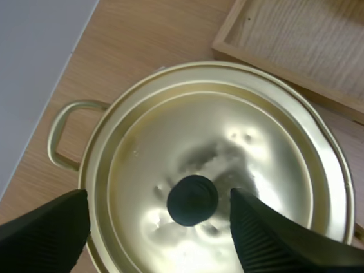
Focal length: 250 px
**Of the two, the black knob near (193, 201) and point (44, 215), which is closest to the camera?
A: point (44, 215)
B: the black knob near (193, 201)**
A

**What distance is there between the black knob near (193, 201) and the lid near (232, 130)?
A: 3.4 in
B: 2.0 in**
B

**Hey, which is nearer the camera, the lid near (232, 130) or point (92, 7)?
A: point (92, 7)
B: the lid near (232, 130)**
B

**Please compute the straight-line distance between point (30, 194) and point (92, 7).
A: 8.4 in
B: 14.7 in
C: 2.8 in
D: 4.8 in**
A

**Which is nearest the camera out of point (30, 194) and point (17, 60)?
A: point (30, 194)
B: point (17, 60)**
B

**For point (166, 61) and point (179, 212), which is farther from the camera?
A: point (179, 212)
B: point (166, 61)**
B

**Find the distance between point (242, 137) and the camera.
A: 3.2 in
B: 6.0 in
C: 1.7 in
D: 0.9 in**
B

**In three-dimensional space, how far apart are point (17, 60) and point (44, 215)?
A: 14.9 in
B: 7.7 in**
B

